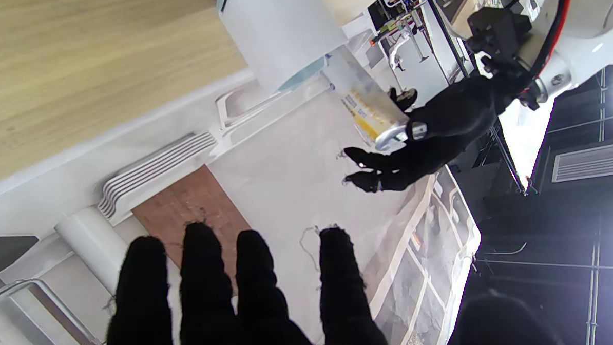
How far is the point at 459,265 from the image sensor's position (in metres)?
1.111

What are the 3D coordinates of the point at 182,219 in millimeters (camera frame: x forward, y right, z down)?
(552, -250, 95)

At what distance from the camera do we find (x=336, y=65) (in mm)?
277

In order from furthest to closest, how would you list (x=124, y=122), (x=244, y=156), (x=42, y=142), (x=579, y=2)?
(x=244, y=156) > (x=124, y=122) > (x=42, y=142) > (x=579, y=2)

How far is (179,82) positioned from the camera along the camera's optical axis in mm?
466

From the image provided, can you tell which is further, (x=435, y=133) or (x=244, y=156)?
(x=244, y=156)

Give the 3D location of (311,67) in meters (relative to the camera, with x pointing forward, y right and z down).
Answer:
(0.283, 0.004, -0.105)

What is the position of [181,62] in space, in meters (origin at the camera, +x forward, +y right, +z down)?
(0.390, -0.178, -0.156)

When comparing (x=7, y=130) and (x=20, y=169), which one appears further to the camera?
(x=20, y=169)

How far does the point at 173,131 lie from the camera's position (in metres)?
0.567

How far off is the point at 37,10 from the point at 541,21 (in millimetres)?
400

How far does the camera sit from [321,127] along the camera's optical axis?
84.9 cm

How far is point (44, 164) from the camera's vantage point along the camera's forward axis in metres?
0.399

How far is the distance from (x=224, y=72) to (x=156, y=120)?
166 mm

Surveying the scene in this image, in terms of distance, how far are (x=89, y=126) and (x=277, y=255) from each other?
1.517 ft

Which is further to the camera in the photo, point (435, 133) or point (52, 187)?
point (52, 187)

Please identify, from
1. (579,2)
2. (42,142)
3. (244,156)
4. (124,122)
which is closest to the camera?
(579,2)

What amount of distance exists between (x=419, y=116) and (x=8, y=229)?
0.562 meters

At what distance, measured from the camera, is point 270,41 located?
0.867 feet

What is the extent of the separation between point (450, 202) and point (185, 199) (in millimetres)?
1050

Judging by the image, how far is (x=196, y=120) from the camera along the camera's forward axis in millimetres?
594

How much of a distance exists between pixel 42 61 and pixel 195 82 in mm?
305

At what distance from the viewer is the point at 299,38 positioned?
0.843 feet
